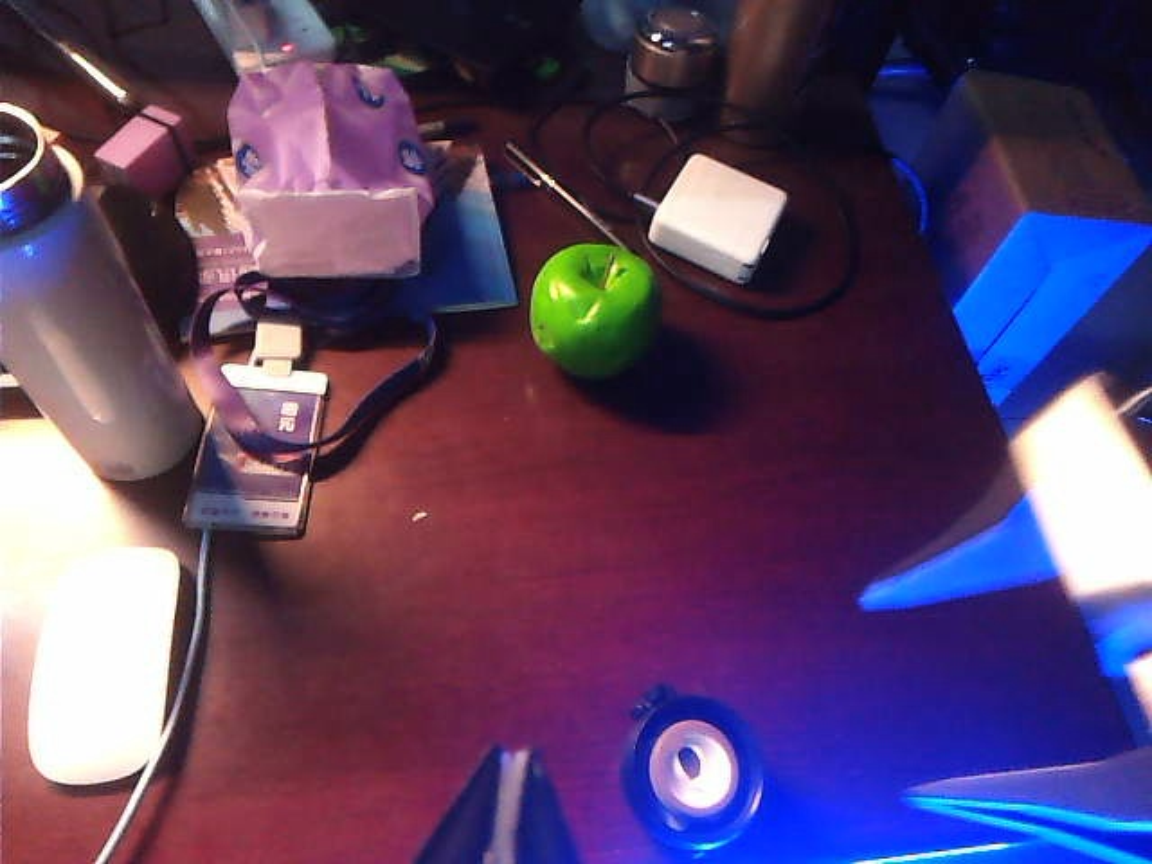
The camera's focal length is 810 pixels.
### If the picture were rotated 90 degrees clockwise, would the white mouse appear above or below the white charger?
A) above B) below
A

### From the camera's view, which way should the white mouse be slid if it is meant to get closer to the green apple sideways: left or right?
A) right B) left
A

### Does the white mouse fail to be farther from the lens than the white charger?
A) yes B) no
A

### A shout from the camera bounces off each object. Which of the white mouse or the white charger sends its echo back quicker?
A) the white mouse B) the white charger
A

